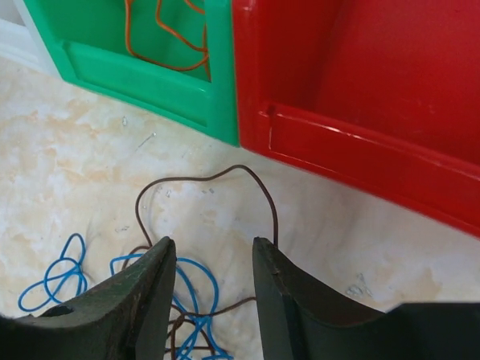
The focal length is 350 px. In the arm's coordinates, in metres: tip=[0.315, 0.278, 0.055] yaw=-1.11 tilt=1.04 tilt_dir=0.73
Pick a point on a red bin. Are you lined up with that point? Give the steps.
Red bin: pixel (400, 92)
Where the gripper would land if it went straight down: (247, 241)
Gap right in the picture ≈ 0.076 m
Gap up in the picture ≈ 0.068 m
Picture right, in the arm's axes = (cos(yaw), sin(yaw)) = (cos(-1.11), sin(-1.11)) = (0.445, -0.896)
Picture up, in the arm's axes = (-sin(yaw), cos(yaw)) = (0.896, 0.445)
Move = gap right × picture right + gap up × picture up = 0.076 × (0.445, -0.896) + 0.068 × (0.896, 0.445) = (0.095, -0.038) m
New position = tip + move = (0.315, 0.278) + (0.095, -0.038) = (0.410, 0.240) m
Distance to move = √(0.095² + (-0.038)²) = 0.102 m
Lined up (within 0.02 m)? 0.102 ≥ 0.02, so no
